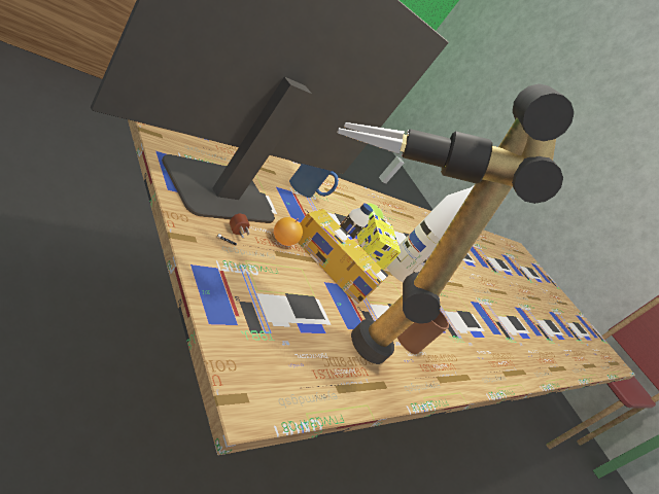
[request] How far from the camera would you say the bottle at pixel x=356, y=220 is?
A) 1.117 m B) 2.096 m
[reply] A) 1.117 m
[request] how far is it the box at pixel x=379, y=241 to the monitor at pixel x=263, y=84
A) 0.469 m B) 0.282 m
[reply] A) 0.469 m
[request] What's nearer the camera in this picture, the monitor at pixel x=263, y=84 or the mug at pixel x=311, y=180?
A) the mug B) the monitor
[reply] B) the monitor
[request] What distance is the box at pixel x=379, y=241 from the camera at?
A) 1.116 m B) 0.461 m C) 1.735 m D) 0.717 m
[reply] A) 1.116 m
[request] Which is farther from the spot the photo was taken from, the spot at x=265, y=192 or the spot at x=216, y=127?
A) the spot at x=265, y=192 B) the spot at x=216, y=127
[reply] A) the spot at x=265, y=192
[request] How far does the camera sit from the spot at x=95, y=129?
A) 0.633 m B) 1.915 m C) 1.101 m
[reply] B) 1.915 m
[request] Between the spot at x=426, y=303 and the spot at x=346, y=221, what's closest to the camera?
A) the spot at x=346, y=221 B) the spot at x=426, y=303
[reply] B) the spot at x=426, y=303
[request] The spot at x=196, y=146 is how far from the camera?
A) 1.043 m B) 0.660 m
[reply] A) 1.043 m
